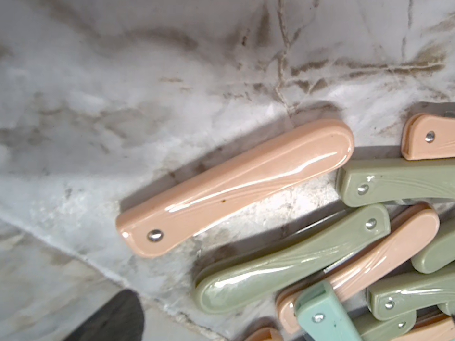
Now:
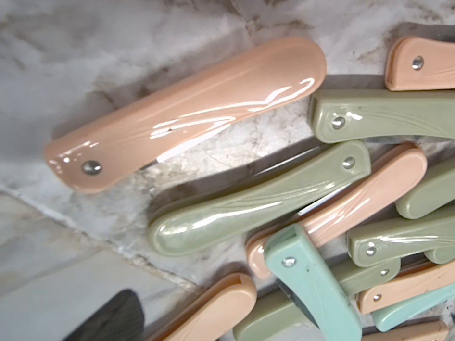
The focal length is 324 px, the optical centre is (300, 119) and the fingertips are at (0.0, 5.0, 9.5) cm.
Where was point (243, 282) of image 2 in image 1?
[273, 336]
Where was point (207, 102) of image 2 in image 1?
[252, 176]
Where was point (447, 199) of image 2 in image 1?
out of view
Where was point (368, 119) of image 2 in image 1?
[388, 185]
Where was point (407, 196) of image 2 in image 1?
[422, 252]
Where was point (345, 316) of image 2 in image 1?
out of view
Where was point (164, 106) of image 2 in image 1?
[219, 181]
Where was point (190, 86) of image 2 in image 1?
[241, 164]
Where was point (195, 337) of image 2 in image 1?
out of view
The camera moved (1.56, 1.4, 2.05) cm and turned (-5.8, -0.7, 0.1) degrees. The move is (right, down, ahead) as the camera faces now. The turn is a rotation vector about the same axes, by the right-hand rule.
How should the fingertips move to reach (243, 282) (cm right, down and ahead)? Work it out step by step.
Same point in image 1: (273, 336)
Lens distortion: small
With the camera's turn undone = (273, 336) rotated by (5.8, 0.7, -0.1) degrees = (279, 291)
Parallax in x = 279 - 243 = 36 px
Pixels from centre = 279 - 300 = -21 px
Depth = (focal length * move right - pixels from centre * move ahead) / parallax = (324 * 1.56 - (-21) * 2.05) / 36 = (505.44 - (-43.05)) / 36 = 548.49 / 36 = 15.2 cm
Right of the camera ~ -2.7 cm
Down from the camera ~ 7.1 cm
From the fingertips = (right, down, depth) - fingertips = (-2.7, 7.1, 15.2) - (0.0, 5.0, 9.5) = (-2.7, 2.1, 5.7) cm
Between the fingers? no
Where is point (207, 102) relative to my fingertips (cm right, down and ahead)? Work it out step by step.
Same point in image 1: (252, 176)
Lens distortion: small
With the camera's turn undone = (252, 176) rotated by (5.8, 0.7, -0.1) degrees = (257, 143)
Parallax in x = 257 - 207 = 50 px
Pixels from centre = 257 - 300 = -43 px
Depth = (focal length * move right - pixels from centre * move ahead) / parallax = (324 * 1.56 - (-43) * 2.05) / 50 = (505.44 - (-88.15)) / 50 = 593.59 / 50 = 11.9 cm
Right of the camera = (x - centre x) * depth / focal length = (207 - 300) * 11.9 / 324 = -3.4 cm
Down from the camera = (y - centre y) * depth / focal length = (102 - 119) * 11.9 / 324 = -0.6 cm
From the fingertips = (right, down, depth) - fingertips = (-3.4, -0.6, 11.9) - (0.0, 5.0, 9.5) = (-3.4, -5.6, 2.4) cm
Between the fingers? no
